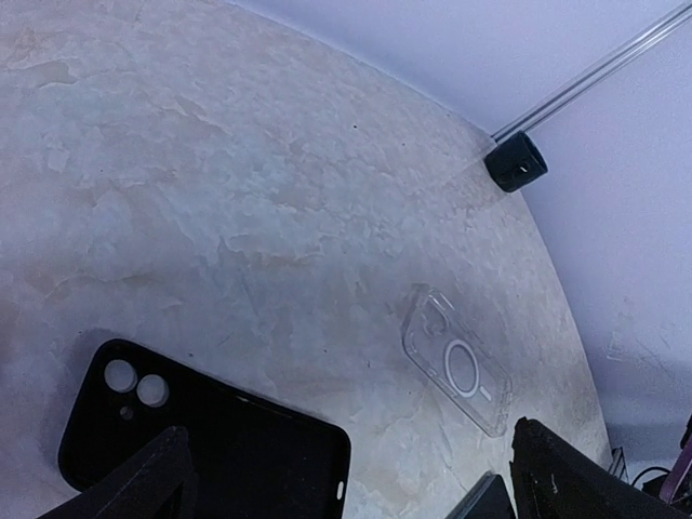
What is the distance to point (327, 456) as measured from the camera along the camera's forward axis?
0.20 m

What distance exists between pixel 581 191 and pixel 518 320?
0.43m

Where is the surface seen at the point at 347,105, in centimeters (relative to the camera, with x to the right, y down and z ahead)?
(0.0, -17.5, 40.9)

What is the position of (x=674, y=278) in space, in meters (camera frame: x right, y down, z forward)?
(0.619, 0.034, 0.537)

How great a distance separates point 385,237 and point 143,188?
20.9cm

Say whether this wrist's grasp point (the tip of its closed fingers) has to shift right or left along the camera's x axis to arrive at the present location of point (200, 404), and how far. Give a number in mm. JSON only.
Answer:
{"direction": "left", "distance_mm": 75}

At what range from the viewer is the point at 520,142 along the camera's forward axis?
22.64 inches

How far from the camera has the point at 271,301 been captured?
23.5 cm

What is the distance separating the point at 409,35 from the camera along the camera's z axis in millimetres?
503

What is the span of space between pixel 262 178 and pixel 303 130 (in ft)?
0.28

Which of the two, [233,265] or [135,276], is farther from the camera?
[233,265]

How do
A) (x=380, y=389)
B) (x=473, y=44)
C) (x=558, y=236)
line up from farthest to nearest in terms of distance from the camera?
(x=558, y=236)
(x=473, y=44)
(x=380, y=389)

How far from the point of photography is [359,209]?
0.34 m

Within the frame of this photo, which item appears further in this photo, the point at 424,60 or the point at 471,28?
the point at 424,60

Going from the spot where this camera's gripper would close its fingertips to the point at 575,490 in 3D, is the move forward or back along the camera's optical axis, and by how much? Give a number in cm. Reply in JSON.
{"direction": "back", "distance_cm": 3.4}

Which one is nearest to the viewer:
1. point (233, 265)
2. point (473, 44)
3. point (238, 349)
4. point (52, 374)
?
point (52, 374)

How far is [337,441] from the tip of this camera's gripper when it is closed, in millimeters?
131

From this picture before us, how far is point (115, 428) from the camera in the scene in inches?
5.56

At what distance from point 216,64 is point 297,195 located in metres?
0.15

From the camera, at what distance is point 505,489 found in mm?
285

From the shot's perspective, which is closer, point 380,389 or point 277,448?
point 277,448

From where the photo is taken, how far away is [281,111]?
326 millimetres

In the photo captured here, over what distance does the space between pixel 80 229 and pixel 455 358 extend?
1.010 ft

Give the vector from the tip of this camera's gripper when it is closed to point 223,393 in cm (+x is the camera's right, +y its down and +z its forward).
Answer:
(-6.6, 1.8, 9.0)

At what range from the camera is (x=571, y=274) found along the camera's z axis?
0.70 m

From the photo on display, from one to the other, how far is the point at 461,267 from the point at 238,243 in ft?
0.85

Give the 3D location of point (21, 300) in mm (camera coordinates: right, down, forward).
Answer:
(-157, 19, 136)
